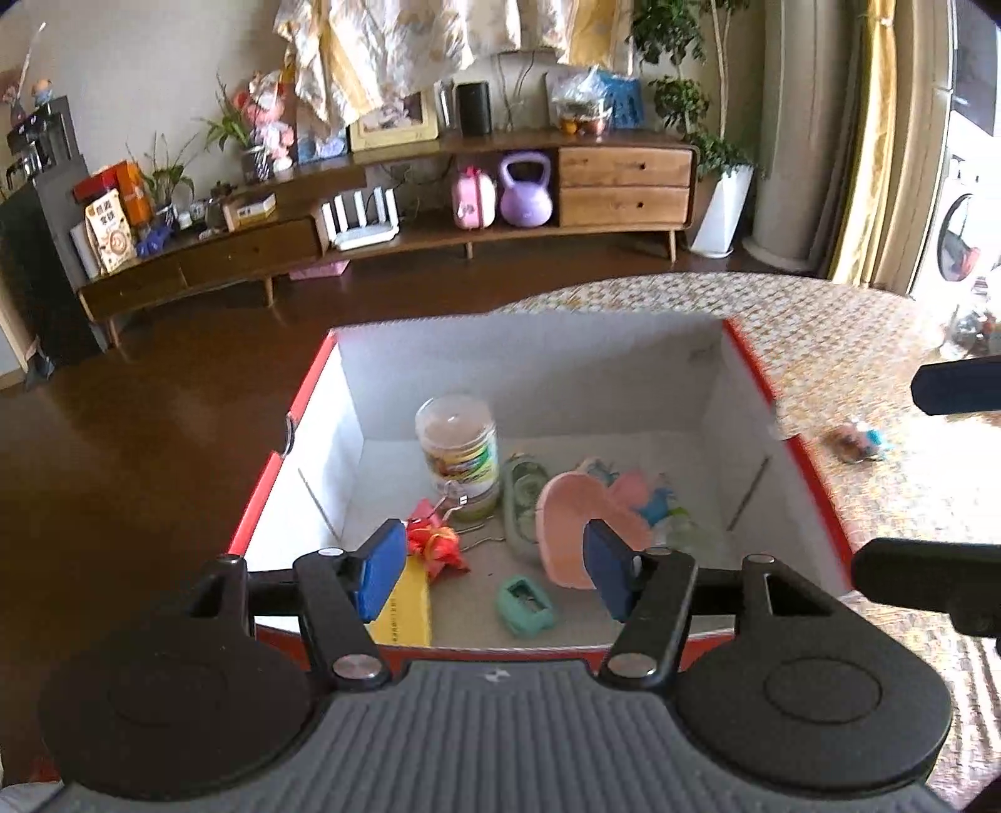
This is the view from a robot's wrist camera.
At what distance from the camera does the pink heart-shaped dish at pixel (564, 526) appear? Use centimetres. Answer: 26.3 centimeters
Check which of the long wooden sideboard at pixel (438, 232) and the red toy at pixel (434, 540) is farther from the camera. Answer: the long wooden sideboard
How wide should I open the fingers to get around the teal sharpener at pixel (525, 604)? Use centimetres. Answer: 2.9 centimeters
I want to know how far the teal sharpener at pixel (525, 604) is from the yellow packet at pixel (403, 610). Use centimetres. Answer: 6.9 centimeters
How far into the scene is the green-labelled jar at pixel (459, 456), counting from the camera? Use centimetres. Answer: 26.5 centimeters
